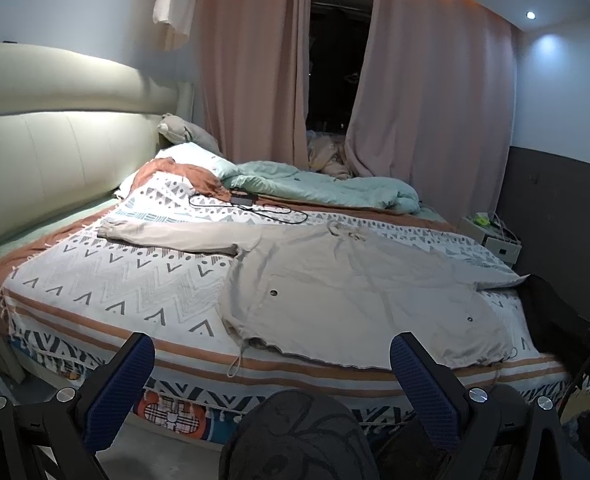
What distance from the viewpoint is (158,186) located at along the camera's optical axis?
1.024m

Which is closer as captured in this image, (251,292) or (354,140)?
(251,292)

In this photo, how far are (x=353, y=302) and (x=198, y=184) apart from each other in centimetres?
91.9

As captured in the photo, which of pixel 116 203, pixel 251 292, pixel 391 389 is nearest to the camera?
pixel 391 389

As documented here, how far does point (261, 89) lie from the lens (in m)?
1.738

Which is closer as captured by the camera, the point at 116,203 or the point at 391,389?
the point at 391,389

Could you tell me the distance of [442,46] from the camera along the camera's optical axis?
152.2cm

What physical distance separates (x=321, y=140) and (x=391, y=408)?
6.119 feet

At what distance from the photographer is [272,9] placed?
4.906 ft

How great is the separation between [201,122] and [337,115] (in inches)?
44.11

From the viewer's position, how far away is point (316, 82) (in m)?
2.034

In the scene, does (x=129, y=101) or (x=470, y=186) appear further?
(x=470, y=186)

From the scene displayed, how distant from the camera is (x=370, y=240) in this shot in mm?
980

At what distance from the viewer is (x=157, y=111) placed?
4.757 ft

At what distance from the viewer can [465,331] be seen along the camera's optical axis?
49.5 cm

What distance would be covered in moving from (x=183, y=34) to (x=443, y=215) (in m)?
2.214

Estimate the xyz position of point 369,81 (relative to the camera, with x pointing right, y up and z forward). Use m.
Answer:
(0.523, 1.070, 1.641)

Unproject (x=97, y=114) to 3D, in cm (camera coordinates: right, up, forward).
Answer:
(-83.3, 55.6, 89.9)

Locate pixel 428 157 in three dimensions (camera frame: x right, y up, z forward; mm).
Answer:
(991, 605, 1839)

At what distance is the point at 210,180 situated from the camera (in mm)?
1245

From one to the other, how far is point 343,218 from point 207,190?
24.01 inches

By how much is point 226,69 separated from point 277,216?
1.339 m

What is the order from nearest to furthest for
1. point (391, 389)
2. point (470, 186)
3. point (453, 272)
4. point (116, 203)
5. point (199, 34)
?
1. point (391, 389)
2. point (453, 272)
3. point (116, 203)
4. point (199, 34)
5. point (470, 186)
